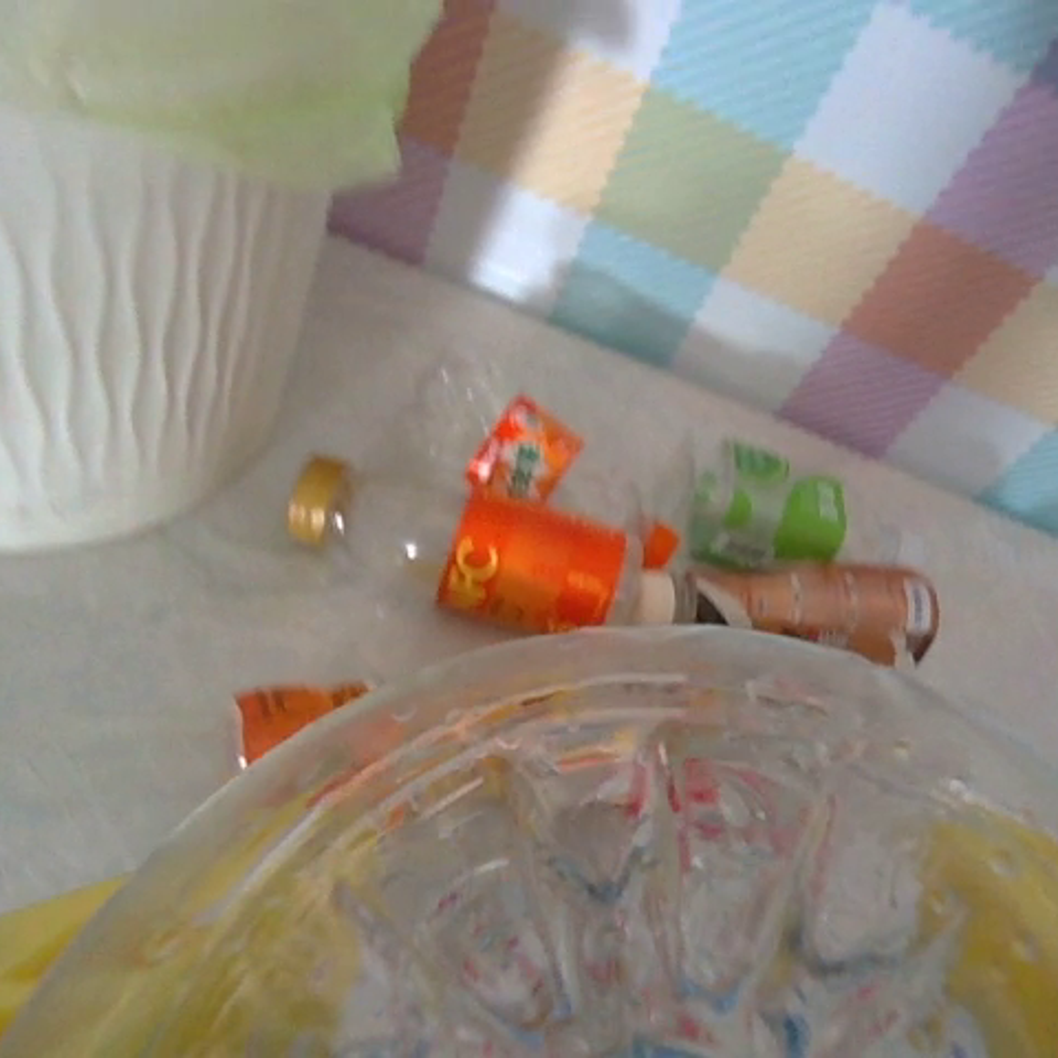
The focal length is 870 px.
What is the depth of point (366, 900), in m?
0.074
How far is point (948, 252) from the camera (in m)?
0.518
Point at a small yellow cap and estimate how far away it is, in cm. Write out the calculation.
Position in the image: (320, 501)
Edges: (295, 536), (338, 460)
Size in pixels = sqrt((338 - 295)**2 + (536 - 460)**2) = 87 px
Actual size ~ 3.9 cm
Depth = focal length * actual size / size in pixels = 870 * 3.9 / 87 = 39.0 cm
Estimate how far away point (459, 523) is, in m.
0.380
